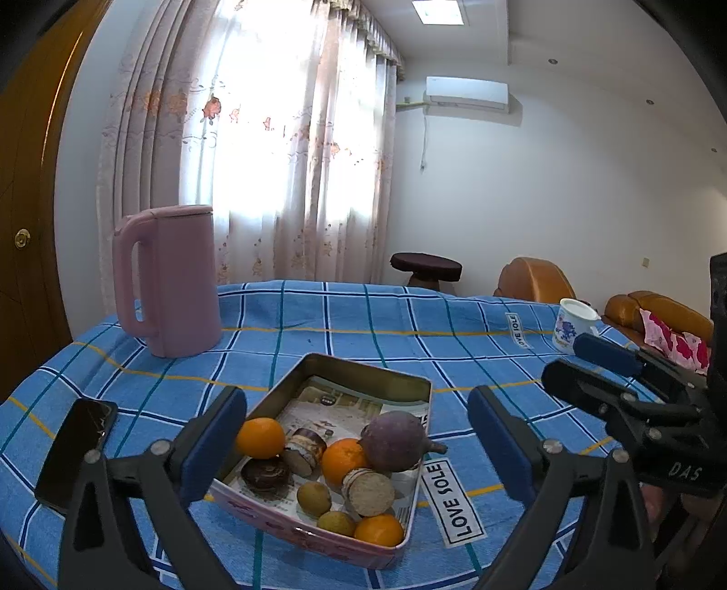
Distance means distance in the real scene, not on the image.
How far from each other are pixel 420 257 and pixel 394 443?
7.492 feet

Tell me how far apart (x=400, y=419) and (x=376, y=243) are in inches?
94.51

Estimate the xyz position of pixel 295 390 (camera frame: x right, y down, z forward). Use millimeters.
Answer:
(-69, 91, 306)

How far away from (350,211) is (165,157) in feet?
5.023

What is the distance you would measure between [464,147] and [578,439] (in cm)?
265.2

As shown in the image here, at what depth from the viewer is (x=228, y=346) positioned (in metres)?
0.391

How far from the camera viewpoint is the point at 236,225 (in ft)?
3.759

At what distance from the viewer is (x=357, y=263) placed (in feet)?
7.426

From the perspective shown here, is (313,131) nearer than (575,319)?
No

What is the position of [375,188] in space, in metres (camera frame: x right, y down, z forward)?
(0.167, -1.047, 2.216)

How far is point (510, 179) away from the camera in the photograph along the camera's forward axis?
2.048 meters

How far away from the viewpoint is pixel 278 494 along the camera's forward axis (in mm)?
184

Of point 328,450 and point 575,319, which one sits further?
point 575,319

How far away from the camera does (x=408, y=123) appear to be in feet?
7.391

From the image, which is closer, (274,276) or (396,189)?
(274,276)

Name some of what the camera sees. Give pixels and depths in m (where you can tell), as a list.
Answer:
- black phone [75, 453]
- pink kettle [166, 281]: 0.311 m
- pink metal tin [314, 542]: 0.131 m
- purple round fruit [393, 443]: 0.173 m

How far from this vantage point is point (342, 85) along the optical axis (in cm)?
141.2

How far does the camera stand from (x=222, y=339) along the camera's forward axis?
1.356 feet
